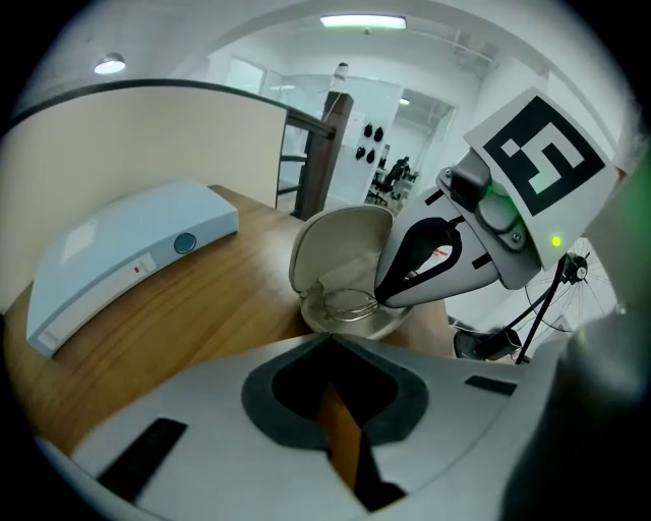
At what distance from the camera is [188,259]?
0.519 feet

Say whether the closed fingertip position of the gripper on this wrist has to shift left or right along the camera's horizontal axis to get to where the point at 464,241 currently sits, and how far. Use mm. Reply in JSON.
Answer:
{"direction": "right", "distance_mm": 95}

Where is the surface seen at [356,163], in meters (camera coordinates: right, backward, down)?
(0.537, -2.591, -1.793)

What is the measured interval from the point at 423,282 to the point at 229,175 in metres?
0.539

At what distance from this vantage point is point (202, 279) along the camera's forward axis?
0.482ft

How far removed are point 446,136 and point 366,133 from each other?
4.399ft

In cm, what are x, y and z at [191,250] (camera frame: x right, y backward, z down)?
(-18.3, -16.6, -1.0)

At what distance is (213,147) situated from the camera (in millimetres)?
292

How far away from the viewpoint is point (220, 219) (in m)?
0.187

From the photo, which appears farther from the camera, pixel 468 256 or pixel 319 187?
pixel 319 187

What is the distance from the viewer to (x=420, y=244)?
14.4cm

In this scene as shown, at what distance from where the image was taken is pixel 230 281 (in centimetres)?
15.7

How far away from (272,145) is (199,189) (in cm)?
37.6

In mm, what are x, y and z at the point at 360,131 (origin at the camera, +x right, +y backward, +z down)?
(585, -2262, -2279)

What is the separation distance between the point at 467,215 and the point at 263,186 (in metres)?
0.624

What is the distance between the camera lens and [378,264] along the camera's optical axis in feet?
0.500

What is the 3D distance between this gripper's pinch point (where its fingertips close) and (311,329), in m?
0.037

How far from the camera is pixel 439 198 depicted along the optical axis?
10.8cm

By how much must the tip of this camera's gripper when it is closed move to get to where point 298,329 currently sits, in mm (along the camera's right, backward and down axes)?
(-36, -30, 15)

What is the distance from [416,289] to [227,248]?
0.765 ft

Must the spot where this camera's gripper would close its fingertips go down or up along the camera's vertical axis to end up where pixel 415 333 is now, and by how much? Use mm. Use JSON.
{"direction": "down", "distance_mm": 37}

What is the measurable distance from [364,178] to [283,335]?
3.076 meters

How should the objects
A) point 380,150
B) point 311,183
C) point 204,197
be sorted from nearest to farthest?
point 204,197
point 311,183
point 380,150

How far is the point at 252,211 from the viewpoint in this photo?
0.291 metres

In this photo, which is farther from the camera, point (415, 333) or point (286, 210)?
point (286, 210)

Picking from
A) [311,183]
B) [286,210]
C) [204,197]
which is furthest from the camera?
[311,183]

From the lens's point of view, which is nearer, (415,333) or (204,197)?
(415,333)
